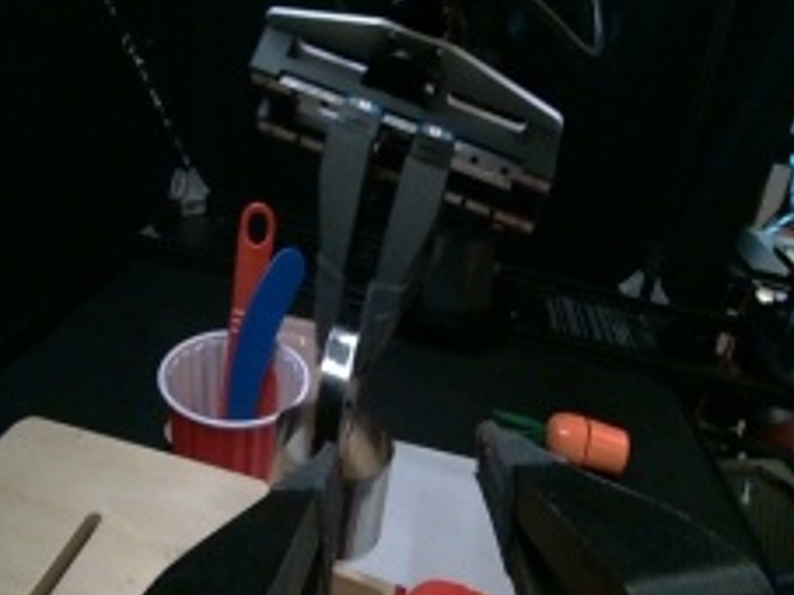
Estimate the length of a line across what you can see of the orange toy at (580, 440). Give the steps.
Physical size: about 7.9 cm
Endpoints: (548, 431), (629, 454)
Apparent size = sqrt((629 - 548)^2 + (454 - 431)^2) = 84 px
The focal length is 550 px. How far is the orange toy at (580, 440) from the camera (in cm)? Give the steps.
Distance = focal length * physical size / apparent size = 550 * 7.9 / 84 = 51.7 cm
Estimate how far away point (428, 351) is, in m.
0.66
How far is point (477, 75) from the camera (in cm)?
23.8
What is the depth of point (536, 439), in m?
0.55
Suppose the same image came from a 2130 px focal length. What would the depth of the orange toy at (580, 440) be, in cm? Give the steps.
Distance = focal length * physical size / apparent size = 2130 * 7.9 / 84 = 200.3 cm
